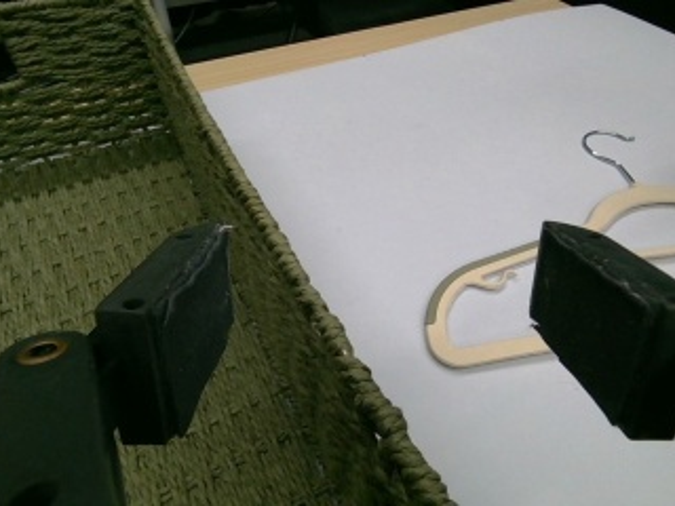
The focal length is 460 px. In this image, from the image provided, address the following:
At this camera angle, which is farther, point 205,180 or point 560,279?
point 205,180

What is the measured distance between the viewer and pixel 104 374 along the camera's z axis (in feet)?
0.236

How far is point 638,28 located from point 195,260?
71.2 centimetres

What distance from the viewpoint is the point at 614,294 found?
0.254ft

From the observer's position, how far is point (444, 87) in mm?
466

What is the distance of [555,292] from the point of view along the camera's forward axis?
0.095m

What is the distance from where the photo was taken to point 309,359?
16.3 centimetres

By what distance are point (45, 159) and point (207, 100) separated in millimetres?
150

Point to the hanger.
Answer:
(625,205)

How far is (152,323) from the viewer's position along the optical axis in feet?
0.234

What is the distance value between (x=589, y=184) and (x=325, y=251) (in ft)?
0.751

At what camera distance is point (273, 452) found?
0.729ft

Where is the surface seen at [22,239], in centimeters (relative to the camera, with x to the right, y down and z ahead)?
(-21.3, -0.9, 31.5)

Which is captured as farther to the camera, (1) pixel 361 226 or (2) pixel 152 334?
(1) pixel 361 226

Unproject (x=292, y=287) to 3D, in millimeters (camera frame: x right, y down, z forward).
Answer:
(-15, 12, 154)

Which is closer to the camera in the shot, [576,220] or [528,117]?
[576,220]

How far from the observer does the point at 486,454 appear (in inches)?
8.96
